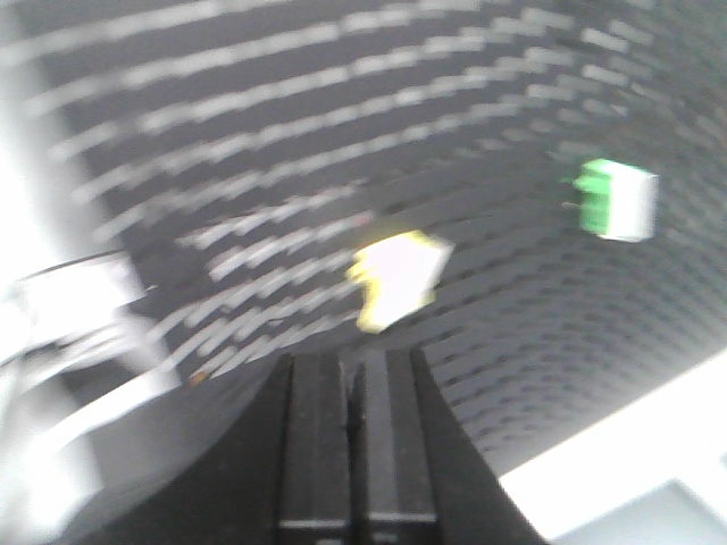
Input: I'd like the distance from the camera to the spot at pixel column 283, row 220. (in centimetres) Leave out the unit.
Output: 24.3
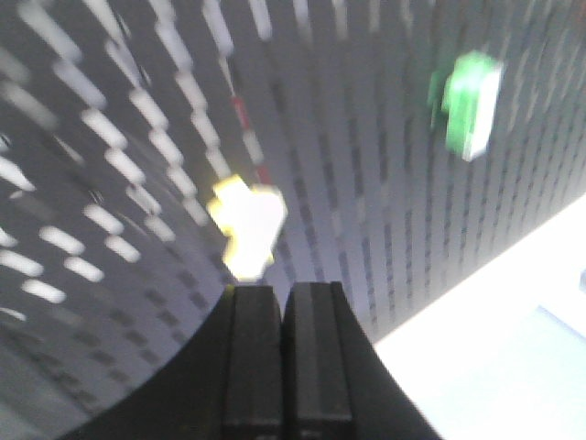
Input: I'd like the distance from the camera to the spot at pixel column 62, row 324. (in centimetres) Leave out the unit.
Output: 18.7
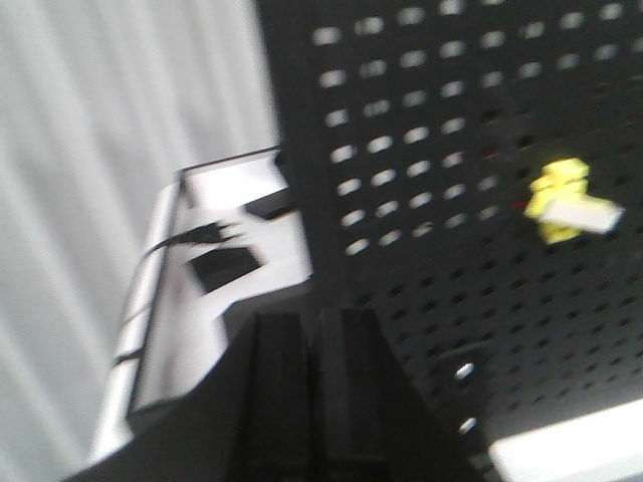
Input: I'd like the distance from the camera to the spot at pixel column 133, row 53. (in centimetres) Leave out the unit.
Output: 90.1
